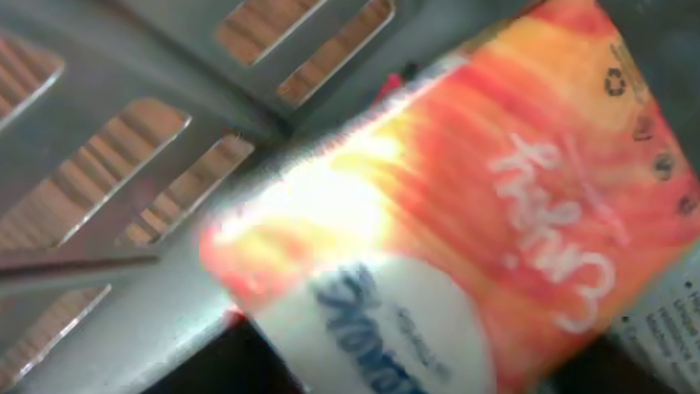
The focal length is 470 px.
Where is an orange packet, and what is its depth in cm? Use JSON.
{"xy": [477, 207], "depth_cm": 6.3}
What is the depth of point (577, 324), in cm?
6.8
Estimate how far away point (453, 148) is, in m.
0.062
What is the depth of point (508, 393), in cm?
6.6
